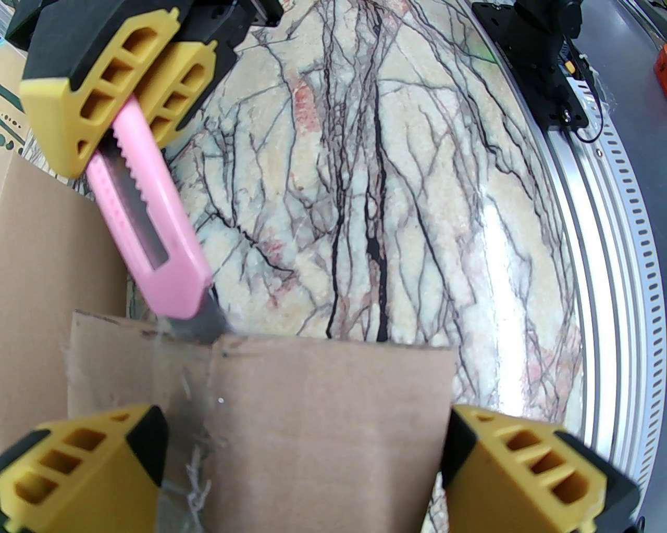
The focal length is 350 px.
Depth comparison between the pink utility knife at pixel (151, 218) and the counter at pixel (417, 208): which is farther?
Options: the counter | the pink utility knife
the counter
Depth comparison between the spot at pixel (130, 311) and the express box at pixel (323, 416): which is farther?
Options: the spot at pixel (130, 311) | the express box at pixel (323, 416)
the spot at pixel (130, 311)
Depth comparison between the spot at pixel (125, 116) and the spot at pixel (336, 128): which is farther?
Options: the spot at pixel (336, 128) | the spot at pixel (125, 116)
the spot at pixel (336, 128)
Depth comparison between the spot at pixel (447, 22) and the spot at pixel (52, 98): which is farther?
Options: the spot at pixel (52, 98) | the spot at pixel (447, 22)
the spot at pixel (447, 22)
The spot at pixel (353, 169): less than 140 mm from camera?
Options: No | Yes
No
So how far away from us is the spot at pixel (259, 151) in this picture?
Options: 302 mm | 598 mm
302 mm
